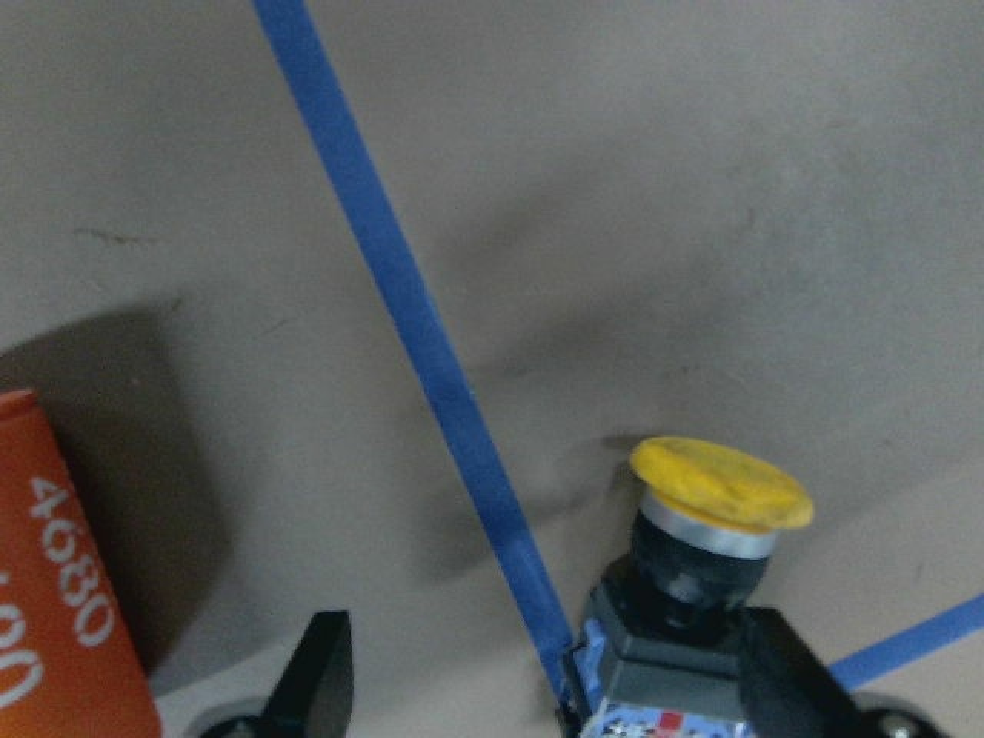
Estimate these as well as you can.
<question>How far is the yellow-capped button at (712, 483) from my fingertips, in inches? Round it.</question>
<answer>2</answer>
